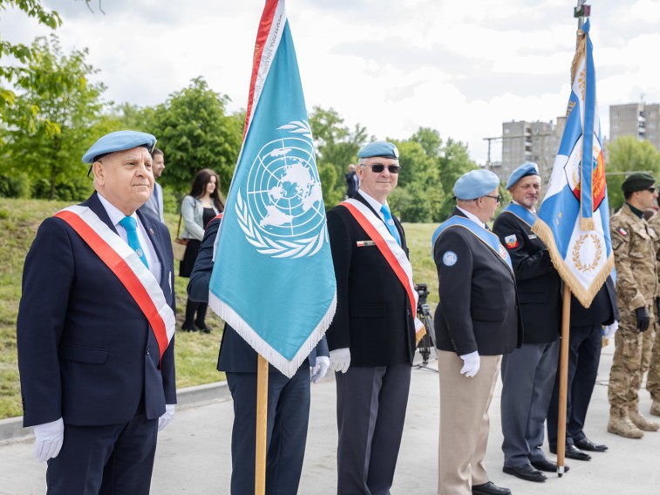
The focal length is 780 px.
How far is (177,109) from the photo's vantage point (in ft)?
67.0

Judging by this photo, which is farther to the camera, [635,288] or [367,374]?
[635,288]

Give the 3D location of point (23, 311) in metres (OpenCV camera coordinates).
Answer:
(-1.14, 0.24, 2.91)

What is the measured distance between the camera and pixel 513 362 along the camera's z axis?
5919mm

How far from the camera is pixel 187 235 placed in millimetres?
9499

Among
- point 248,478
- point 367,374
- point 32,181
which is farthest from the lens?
point 32,181

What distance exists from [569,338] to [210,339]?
198 inches

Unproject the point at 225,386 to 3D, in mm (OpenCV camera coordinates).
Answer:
(-1090, 1449, 8163)

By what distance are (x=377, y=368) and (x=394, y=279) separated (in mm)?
535

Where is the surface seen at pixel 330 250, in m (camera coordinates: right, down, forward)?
(0.00, 0.02, 3.96)

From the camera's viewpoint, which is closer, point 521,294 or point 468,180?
point 468,180

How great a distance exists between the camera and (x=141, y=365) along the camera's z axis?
10.2 ft

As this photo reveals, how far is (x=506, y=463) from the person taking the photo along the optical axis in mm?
5845

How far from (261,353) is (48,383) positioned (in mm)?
1078

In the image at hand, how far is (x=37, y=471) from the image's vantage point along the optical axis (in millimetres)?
5436

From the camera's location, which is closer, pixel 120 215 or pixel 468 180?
pixel 120 215

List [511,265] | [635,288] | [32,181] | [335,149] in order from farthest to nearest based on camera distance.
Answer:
1. [335,149]
2. [32,181]
3. [635,288]
4. [511,265]

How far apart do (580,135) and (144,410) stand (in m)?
4.59

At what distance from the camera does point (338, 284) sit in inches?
181

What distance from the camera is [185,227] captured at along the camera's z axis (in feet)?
30.8

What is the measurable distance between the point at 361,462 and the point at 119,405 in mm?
1970

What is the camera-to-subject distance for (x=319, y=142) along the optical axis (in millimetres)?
67874

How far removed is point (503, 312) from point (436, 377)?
4891 millimetres
